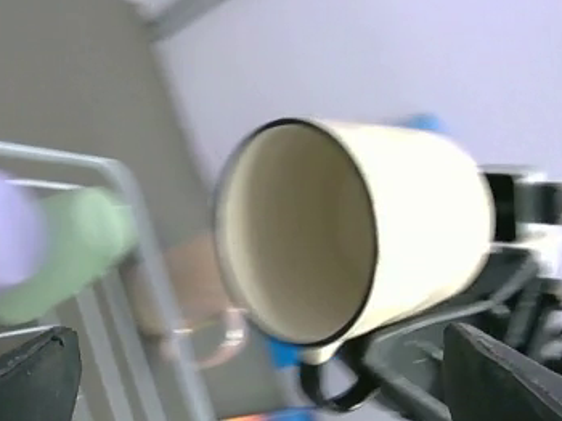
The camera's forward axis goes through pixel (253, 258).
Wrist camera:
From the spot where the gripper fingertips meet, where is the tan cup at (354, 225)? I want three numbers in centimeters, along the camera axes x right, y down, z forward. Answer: (4.2, -3.3, 12.3)
